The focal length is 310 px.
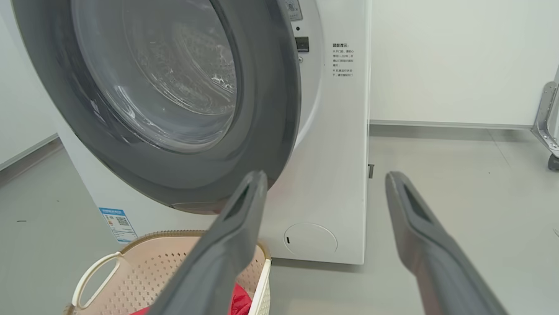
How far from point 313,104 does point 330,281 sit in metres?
0.36

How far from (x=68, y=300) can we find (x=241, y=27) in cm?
65.4

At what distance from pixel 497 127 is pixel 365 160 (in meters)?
0.76

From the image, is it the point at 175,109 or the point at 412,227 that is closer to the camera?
the point at 412,227

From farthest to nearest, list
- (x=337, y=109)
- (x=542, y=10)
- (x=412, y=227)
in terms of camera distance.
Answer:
(x=542, y=10)
(x=337, y=109)
(x=412, y=227)

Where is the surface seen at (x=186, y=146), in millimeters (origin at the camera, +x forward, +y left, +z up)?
(510, 148, 17)

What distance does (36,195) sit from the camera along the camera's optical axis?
1.00 metres

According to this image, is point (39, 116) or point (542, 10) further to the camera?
point (39, 116)

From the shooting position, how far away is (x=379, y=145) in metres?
1.03

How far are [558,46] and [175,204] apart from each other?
105.0 centimetres

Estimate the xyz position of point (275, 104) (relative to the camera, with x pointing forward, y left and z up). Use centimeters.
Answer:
(33.6, 0.4, 5.8)

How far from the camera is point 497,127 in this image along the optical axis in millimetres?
934

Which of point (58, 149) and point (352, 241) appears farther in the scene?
point (58, 149)

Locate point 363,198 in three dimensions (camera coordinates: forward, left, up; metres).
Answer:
(0.498, -0.140, -0.069)

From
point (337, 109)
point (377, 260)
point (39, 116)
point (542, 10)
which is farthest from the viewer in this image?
point (39, 116)

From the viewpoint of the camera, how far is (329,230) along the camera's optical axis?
0.55 m

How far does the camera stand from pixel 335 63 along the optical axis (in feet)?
1.28

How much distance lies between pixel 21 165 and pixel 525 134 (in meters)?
1.82

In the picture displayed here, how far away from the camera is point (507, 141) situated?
38.10 inches

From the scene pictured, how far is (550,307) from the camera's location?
0.48m

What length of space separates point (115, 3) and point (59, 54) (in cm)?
11.7

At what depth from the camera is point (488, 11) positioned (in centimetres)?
76.1

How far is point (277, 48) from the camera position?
0.974 feet
